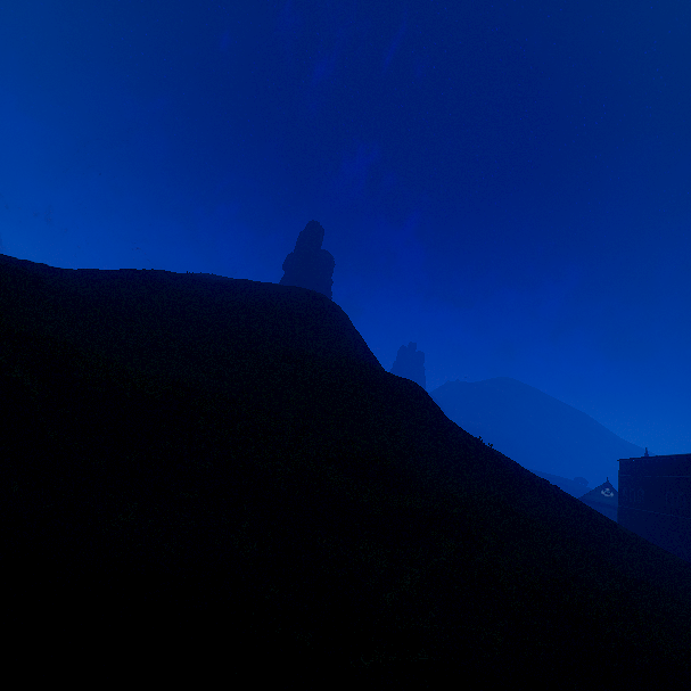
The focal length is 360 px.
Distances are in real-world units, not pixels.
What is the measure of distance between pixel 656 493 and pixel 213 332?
5146 centimetres

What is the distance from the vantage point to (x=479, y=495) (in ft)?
72.9

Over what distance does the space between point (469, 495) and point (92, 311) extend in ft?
86.2

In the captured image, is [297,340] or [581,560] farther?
[297,340]

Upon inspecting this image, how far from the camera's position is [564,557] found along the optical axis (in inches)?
796

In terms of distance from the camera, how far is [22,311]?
58.4ft

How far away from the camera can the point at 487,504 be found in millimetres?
21367

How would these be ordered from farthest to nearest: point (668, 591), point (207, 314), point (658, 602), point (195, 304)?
point (195, 304) → point (207, 314) → point (668, 591) → point (658, 602)

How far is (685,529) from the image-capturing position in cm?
3681

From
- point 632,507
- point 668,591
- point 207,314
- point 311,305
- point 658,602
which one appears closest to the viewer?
point 658,602

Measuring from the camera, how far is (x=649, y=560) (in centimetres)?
2420

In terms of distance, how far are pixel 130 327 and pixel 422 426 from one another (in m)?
22.4

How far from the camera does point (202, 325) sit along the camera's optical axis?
28761mm

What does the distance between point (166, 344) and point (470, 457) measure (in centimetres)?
2427

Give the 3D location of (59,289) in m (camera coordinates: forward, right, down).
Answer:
(23.43, -18.55, -3.61)

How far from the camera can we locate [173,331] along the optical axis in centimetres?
2619

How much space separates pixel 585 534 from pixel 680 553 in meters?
22.6

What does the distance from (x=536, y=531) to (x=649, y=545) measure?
1292 centimetres

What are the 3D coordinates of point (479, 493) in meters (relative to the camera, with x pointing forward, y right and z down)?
(22.84, 8.33, 9.19)

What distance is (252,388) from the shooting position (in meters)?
21.3

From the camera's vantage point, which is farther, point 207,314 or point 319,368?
point 207,314

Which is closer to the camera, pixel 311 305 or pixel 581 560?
pixel 581 560

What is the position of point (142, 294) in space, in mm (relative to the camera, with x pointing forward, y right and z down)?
(31554, -17676, -4457)
